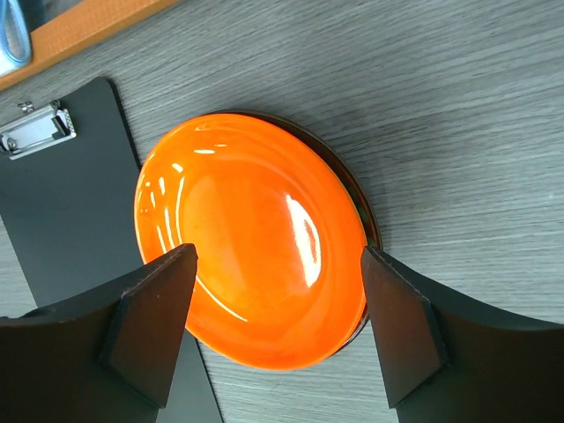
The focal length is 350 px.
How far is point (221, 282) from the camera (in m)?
0.217
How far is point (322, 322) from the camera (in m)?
0.184
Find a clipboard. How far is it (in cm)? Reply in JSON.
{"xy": [69, 162], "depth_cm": 27.7}
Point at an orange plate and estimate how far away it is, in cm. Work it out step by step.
Position in the image: (230, 185)
Edge pixels: (180, 125), (329, 356)
Span in the image = √((329 - 180)² + (356 - 125)²) = 275 px
Actual span ≈ 14.7 cm
Distance from the camera = focal length · actual span / span in the image = 350 · 14.7 / 275 = 18.7 cm
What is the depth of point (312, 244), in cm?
18.1
